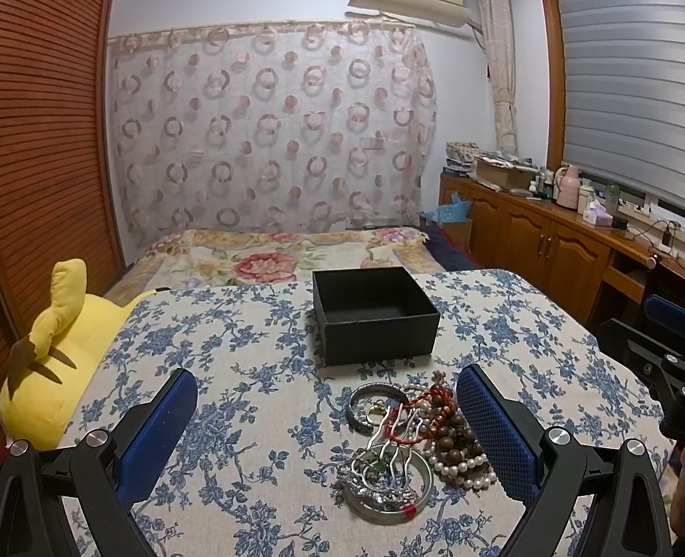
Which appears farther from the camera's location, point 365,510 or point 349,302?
point 349,302

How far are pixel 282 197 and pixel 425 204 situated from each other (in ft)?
3.66

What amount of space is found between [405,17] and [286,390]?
2.56m

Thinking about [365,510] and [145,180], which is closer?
[365,510]

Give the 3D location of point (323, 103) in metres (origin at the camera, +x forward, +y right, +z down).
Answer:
(1.946, -0.114, -1.185)

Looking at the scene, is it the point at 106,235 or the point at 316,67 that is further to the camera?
the point at 316,67

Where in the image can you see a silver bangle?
[388, 492]

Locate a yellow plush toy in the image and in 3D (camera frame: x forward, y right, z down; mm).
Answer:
(61, 341), at (435, -539, 123)

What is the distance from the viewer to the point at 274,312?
44.0 cm

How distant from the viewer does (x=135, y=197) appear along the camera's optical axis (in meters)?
1.88

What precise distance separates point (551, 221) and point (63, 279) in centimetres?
185.0

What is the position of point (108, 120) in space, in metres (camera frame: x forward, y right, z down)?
(1.589, -1.609, -1.102)

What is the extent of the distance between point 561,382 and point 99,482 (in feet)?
1.36

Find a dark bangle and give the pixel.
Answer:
(372, 402)

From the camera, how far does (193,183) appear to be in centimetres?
196.1

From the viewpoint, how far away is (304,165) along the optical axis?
2.10m

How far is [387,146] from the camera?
2145 mm

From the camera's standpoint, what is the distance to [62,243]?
728mm

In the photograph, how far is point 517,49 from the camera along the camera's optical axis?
164.3 cm

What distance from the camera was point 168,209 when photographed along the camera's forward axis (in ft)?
6.52
